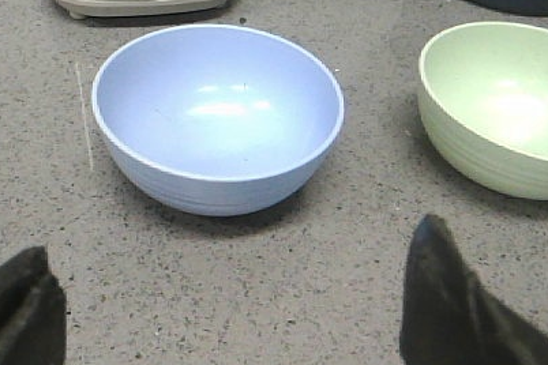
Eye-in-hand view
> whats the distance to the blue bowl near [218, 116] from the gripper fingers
30 centimeters
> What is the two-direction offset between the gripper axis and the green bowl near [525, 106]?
right by 18 centimeters and down by 5 centimeters
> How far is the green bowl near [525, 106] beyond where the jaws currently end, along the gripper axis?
32 centimeters
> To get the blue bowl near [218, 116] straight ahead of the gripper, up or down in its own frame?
down
